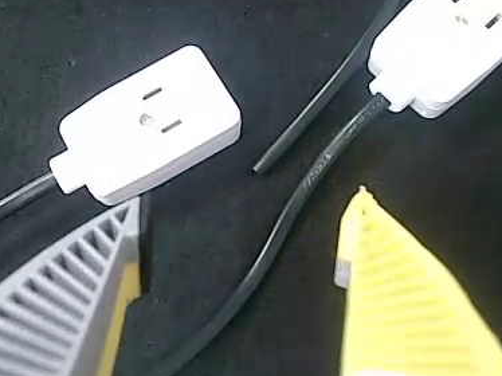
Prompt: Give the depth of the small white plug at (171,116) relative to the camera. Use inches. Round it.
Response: The small white plug at (171,116) sits about 7 inches away.

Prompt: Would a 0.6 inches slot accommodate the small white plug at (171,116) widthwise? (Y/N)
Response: N

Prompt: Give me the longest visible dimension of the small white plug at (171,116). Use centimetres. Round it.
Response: I'd guess 6 centimetres.

